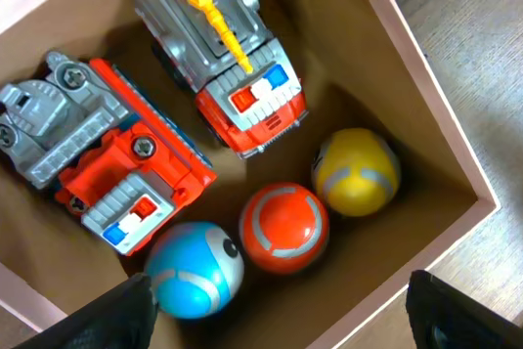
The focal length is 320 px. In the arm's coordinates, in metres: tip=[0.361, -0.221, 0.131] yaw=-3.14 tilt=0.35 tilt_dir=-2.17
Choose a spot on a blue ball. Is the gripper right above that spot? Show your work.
Blue ball: at (196, 265)
Where the gripper would land: (249, 203)
Gap right in the picture ≈ -0.031 m
Gap up in the picture ≈ -0.029 m
Picture right, in the arm's axes = (cos(yaw), sin(yaw)) = (cos(-3.14), sin(-3.14)) = (-1.000, -0.002)
Picture up, in the arm's axes = (-sin(yaw), cos(yaw)) = (0.002, -1.000)
Move = gap right × picture right + gap up × picture up = -0.031 × (-1.000, -0.002) + (-0.029) × (0.002, -1.000) = (0.031, 0.029) m
Target = tip + move = (0.361, -0.221) + (0.031, 0.029) = (0.392, -0.192) m
Distance to move = √(0.031² + 0.029²) = 0.042 m
Lined up (within 0.02 m)? 0.042 ≥ 0.02, so no
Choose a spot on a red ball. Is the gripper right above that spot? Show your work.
Red ball: at (284, 220)
Where the gripper would land: (249, 203)
Gap right in the picture ≈ 0.019 m
Gap up in the picture ≈ -0.007 m
Picture right, in the arm's axes = (cos(yaw), sin(yaw)) = (cos(-3.14), sin(-3.14)) = (-1.000, -0.002)
Picture up, in the arm's axes = (-sin(yaw), cos(yaw)) = (0.002, -1.000)
Move = gap right × picture right + gap up × picture up = 0.019 × (-1.000, -0.002) + (-0.007) × (0.002, -1.000) = (-0.019, 0.007) m
Target = tip + move = (0.361, -0.221) + (-0.019, 0.007) = (0.342, -0.214) m
Distance to move = √((-0.019)² + 0.007²) = 0.02025 m
Lined up (within 0.02 m)? 0.02025 ≥ 0.02, so no
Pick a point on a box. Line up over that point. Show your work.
Box: at (373, 91)
Where the gripper would land: (249, 203)
Gap right in the picture ≈ 0.069 m
Gap up in the picture ≈ 0.067 m
Picture right, in the arm's axes = (cos(yaw), sin(yaw)) = (cos(-3.14), sin(-3.14)) = (-1.000, -0.002)
Picture up, in the arm's axes = (-sin(yaw), cos(yaw)) = (0.002, -1.000)
Move = gap right × picture right + gap up × picture up = 0.069 × (-1.000, -0.002) + 0.067 × (0.002, -1.000) = (-0.069, -0.067) m
Target = tip + move = (0.361, -0.221) + (-0.069, -0.067) = (0.292, -0.288) m
Distance to move = √((-0.069)² + (-0.067)²) = 0.096 m
Lined up to begin with (within 0.02 m)? 0.096 ≥ 0.02, so no
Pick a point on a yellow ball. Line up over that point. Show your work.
Yellow ball: at (356, 166)
Where the gripper would land: (249, 203)
Gap right in the picture ≈ 0.060 m
Gap up in the picture ≈ 0.024 m
Picture right, in the arm's axes = (cos(yaw), sin(yaw)) = (cos(-3.14), sin(-3.14)) = (-1.000, -0.002)
Picture up, in the arm's axes = (-sin(yaw), cos(yaw)) = (0.002, -1.000)
Move = gap right × picture right + gap up × picture up = 0.060 × (-1.000, -0.002) + 0.024 × (0.002, -1.000) = (-0.060, -0.024) m
Target = tip + move = (0.361, -0.221) + (-0.060, -0.024) = (0.301, -0.245) m
Distance to move = √((-0.060)² + (-0.024)²) = 0.065 m
Lined up to begin with (within 0.02 m)? 0.065 ≥ 0.02, so no
